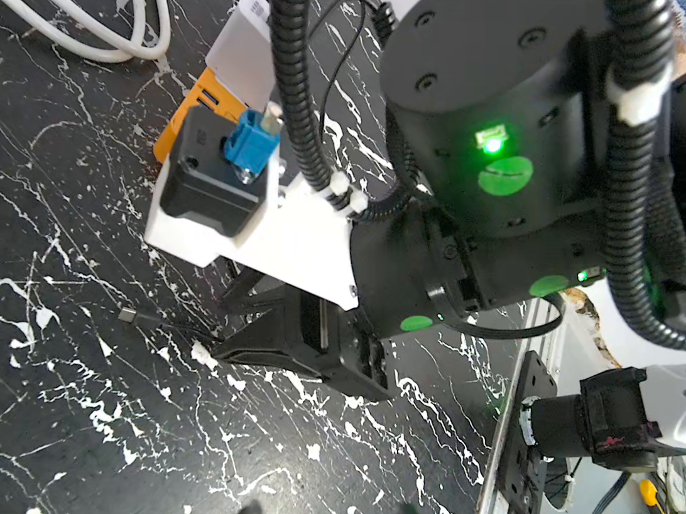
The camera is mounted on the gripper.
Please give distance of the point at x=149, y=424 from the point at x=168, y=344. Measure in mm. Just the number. 44
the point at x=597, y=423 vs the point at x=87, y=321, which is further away point at x=597, y=423
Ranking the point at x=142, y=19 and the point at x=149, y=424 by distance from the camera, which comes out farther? point at x=142, y=19
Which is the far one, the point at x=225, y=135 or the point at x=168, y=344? point at x=168, y=344
